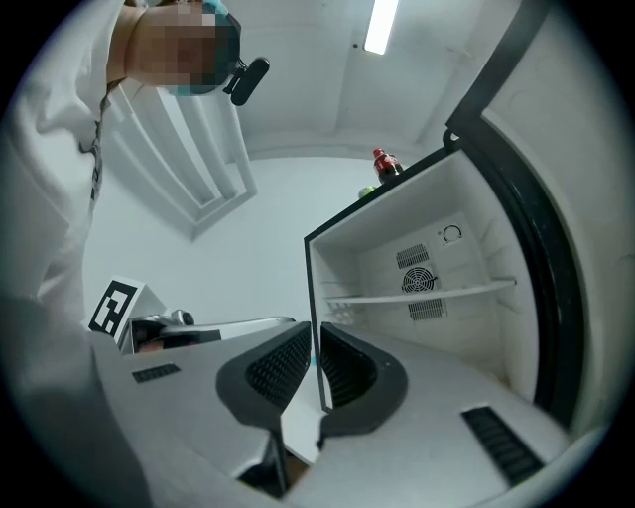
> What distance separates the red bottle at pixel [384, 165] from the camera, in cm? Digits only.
30.6
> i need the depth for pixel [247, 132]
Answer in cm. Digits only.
175.9
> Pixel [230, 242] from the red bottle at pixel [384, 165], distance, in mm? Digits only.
1116
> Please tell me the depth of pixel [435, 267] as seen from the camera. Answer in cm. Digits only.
31.7
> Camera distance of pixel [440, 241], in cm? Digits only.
31.5
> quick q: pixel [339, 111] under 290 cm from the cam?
Yes.
